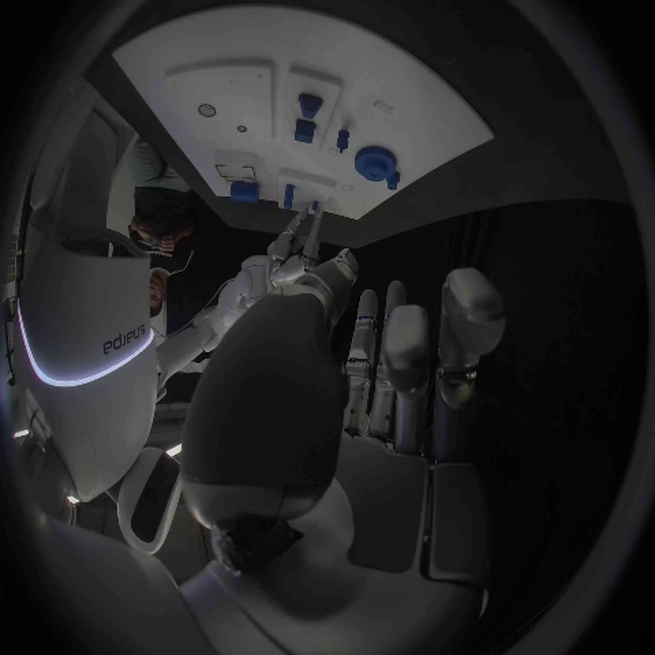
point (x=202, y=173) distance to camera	27.0 cm
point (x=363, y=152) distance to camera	20.7 cm
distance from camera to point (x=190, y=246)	113.1 cm
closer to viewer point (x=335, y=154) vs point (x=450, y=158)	point (x=450, y=158)
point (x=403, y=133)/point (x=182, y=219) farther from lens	point (x=182, y=219)
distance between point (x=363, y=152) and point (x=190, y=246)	148.5 cm
